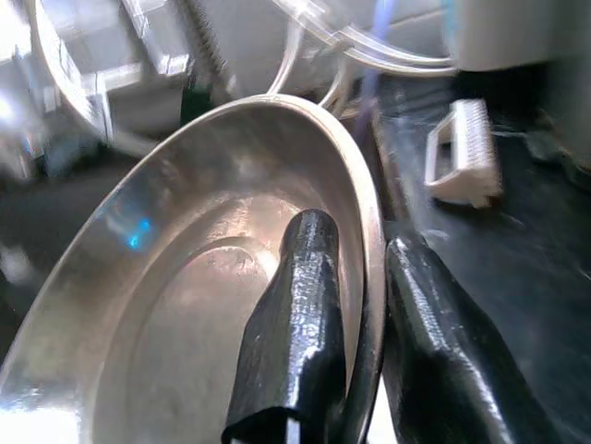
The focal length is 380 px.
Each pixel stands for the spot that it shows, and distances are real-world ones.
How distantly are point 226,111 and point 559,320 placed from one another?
15.4 cm

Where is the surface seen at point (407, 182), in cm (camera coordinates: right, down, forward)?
(6.5, -2.2, 22.1)

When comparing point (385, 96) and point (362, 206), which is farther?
point (385, 96)

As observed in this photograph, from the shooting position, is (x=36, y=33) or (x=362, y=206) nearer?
(x=362, y=206)

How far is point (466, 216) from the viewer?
0.18 m

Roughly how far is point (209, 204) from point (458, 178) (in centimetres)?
13.0

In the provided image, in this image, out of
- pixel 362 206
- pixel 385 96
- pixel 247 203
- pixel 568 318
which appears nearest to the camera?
pixel 362 206

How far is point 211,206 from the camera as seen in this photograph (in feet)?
0.64

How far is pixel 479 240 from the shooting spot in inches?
6.71

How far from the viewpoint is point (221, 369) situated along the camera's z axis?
0.13 meters

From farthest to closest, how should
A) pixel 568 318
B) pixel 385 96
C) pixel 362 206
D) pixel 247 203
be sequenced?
pixel 385 96, pixel 247 203, pixel 568 318, pixel 362 206

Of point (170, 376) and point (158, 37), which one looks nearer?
point (170, 376)

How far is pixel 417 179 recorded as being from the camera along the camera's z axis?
21.9 cm

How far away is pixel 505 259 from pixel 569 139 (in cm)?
9.2

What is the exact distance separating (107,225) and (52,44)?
266 mm

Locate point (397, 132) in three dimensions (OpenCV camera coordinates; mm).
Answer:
(73, -64, 272)

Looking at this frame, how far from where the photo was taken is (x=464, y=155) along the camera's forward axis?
19.2 cm

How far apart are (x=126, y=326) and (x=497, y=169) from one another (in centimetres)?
21.8

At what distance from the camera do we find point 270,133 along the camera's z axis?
6.01 inches

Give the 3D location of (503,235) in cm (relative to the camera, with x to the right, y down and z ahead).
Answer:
(9.4, 0.7, 16.9)

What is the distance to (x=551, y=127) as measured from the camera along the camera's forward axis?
21.5 centimetres

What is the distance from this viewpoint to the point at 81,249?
197mm

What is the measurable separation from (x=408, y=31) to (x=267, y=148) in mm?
257
